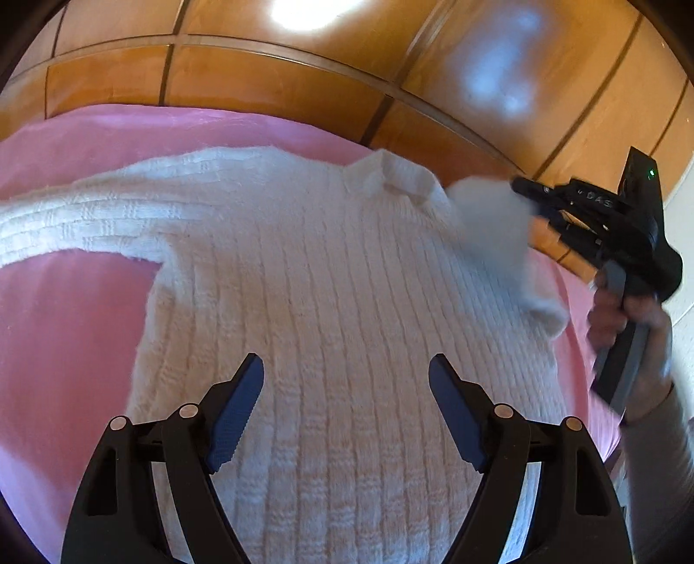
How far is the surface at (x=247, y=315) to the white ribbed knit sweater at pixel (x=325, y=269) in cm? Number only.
7.2
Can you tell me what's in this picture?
A cream ribbed knit garment is spread out on a pink surface in front of brown panels, with a hand holding a black gripper device at the right and two dark gripper fingers in the foreground.
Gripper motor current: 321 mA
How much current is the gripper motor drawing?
321 mA
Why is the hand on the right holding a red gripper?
The gripper held by that hand is black, not red.
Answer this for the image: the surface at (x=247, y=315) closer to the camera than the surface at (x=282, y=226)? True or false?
True.
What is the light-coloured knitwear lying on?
A pink surface
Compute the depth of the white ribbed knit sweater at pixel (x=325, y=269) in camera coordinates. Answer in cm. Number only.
20.6
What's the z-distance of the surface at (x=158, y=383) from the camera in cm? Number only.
11.3
